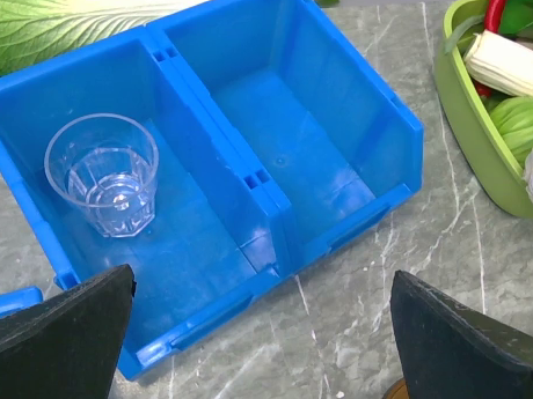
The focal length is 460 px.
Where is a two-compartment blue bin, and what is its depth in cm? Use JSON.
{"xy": [292, 148], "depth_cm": 48.5}
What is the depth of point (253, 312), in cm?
41.5
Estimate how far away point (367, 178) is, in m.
0.472
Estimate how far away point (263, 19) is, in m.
0.446
